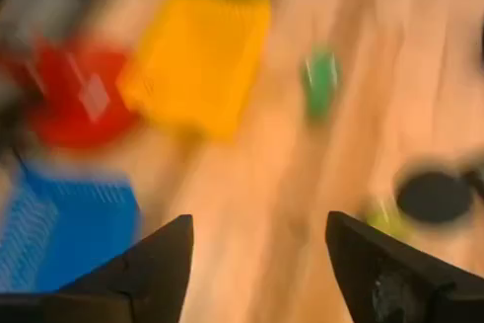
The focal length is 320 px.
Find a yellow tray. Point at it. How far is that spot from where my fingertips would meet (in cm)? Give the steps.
Where the fingertips would meet: pixel (264, 226), depth ≈ 11.0 cm
Yellow tray: pixel (185, 83), depth ≈ 36.2 cm
Ahead = object depth − fingertip depth = 36.2 − 11.0 = 25.2 cm
Right of the fingertips ≈ -6.6 cm
Down from the fingertips ≈ -11.7 cm
Distance = √(ahead² + right² + down²) = √(25.2² + (-6.6)² + (-11.7)²) = 28.6 cm
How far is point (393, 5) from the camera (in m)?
0.37
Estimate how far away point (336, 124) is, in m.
0.33
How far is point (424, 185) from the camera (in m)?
0.30
